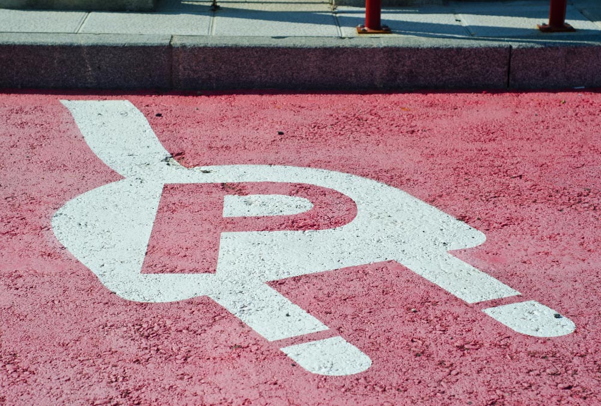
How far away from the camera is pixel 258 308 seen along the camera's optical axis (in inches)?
135

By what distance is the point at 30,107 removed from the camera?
241 inches

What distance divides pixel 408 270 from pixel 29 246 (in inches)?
79.7

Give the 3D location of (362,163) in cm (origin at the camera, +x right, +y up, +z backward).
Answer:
(42, 27, -512)

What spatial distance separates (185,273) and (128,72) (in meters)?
3.34

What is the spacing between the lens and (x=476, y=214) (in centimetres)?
439

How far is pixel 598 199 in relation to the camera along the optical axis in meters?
4.55

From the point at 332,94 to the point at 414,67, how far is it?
0.77 m

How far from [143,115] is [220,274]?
2633 millimetres

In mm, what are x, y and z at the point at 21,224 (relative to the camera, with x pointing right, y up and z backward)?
(-1589, -120, -4246)

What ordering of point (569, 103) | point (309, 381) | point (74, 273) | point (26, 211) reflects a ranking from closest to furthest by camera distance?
point (309, 381)
point (74, 273)
point (26, 211)
point (569, 103)

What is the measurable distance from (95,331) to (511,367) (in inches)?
70.0

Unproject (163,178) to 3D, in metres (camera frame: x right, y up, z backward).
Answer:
(-0.89, 0.16, -4.83)

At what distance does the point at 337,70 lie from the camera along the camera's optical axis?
21.6 ft

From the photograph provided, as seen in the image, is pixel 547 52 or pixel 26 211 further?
pixel 547 52

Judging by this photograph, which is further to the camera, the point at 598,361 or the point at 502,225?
the point at 502,225

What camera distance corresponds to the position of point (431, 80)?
6.63 m

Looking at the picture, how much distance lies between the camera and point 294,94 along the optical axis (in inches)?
257

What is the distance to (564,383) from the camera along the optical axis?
115 inches

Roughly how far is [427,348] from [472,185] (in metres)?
1.86

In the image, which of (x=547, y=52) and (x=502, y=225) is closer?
(x=502, y=225)

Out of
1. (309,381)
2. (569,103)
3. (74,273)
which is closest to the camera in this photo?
(309,381)

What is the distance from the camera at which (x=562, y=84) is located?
6.71m
